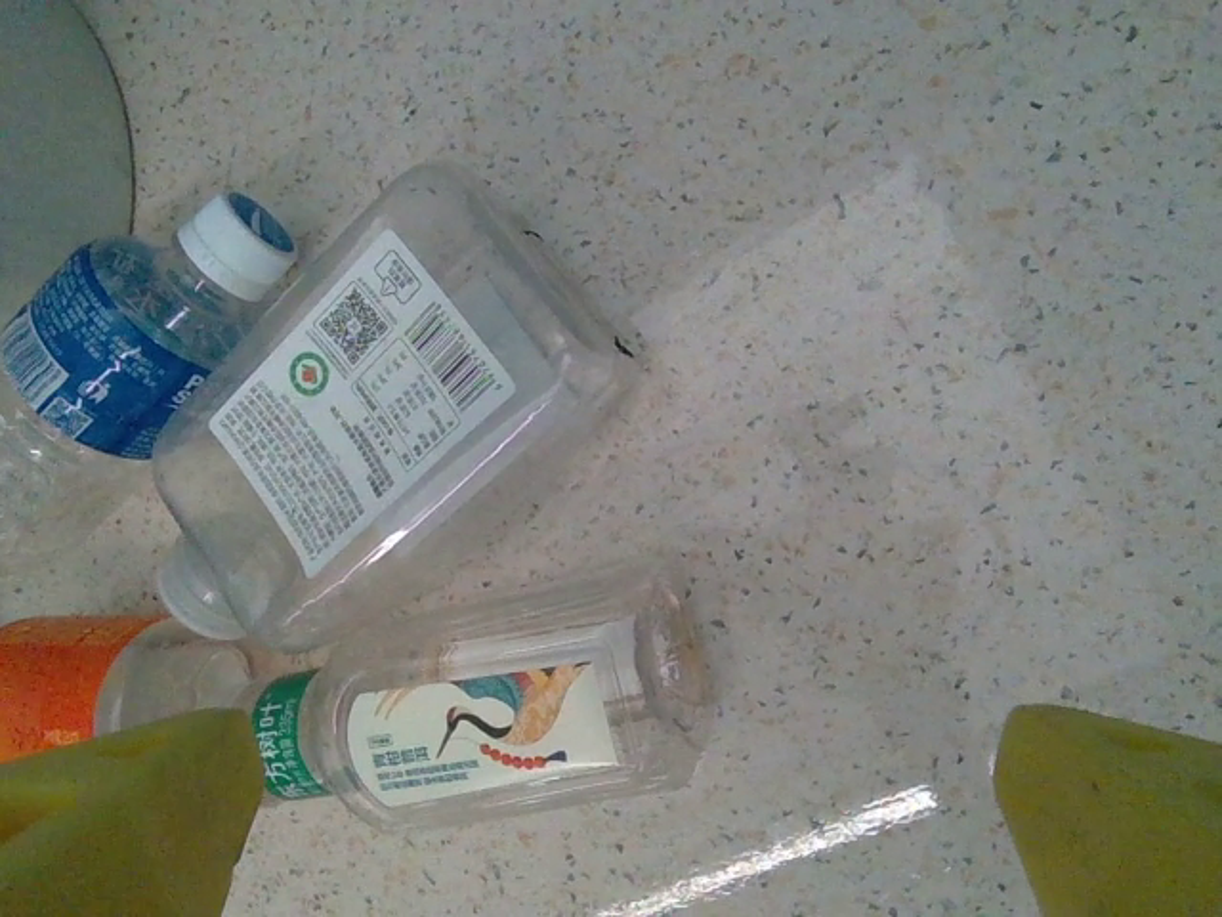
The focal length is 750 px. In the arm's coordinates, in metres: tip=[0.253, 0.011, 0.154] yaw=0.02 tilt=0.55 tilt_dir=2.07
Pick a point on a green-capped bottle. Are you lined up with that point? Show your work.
Green-capped bottle: pixel (487, 725)
Going straight down, the gripper lands at: (749, 588)
Error right in the image ≈ -0.060 m
Error up in the image ≈ -0.029 m
Image right, in the arm's axes = (cos(yaw), sin(yaw)) = (cos(0.02), sin(0.02)) = (1.000, 0.020)
Image up, in the arm's axes = (-sin(yaw), cos(yaw)) = (-0.020, 1.000)
Move = error right × image right + error up × image up = -0.060 × (1.000, 0.020) + (-0.029) × (-0.020, 1.000) = (-0.059, -0.030) m
New position = tip + move = (0.253, 0.011) + (-0.059, -0.030) = (0.194, -0.019) m
Length of the move = √((-0.059)² + (-0.030)²) = 0.066 m
Lined up (within 0.02 m)? 0.066 ≥ 0.02, so no
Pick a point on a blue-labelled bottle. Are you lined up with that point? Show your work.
Blue-labelled bottle: pixel (94, 365)
Going straight down, the gripper lands at: (749, 588)
Error right in the image ≈ -0.190 m
Error up in the image ≈ 0.070 m
Image right, in the arm's axes = (cos(yaw), sin(yaw)) = (cos(0.02), sin(0.02)) = (1.000, 0.020)
Image up, in the arm's axes = (-sin(yaw), cos(yaw)) = (-0.020, 1.000)
Move = error right × image right + error up × image up = -0.190 × (1.000, 0.020) + 0.070 × (-0.020, 1.000) = (-0.191, 0.066) m
New position = tip + move = (0.253, 0.011) + (-0.191, 0.066) = (0.062, 0.077) m
Length of the move = √((-0.191)² + 0.066²) = 0.202 m
Lined up (within 0.02 m)? 0.202 ≥ 0.02, so no
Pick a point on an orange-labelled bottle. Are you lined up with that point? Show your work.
Orange-labelled bottle: pixel (60, 681)
Going straight down, the gripper lands at: (749, 588)
Error right in the image ≈ -0.208 m
Error up in the image ≈ -0.028 m
Image right, in the arm's axes = (cos(yaw), sin(yaw)) = (cos(0.02), sin(0.02)) = (1.000, 0.020)
Image up, in the arm's axes = (-sin(yaw), cos(yaw)) = (-0.020, 1.000)
Move = error right × image right + error up × image up = -0.208 × (1.000, 0.020) + (-0.028) × (-0.020, 1.000) = (-0.207, -0.032) m
New position = tip + move = (0.253, 0.011) + (-0.207, -0.032) = (0.046, -0.021) m
Length of the move = √((-0.207)² + (-0.032)²) = 0.209 m
Lined up (within 0.02 m)? 0.209 ≥ 0.02, so no
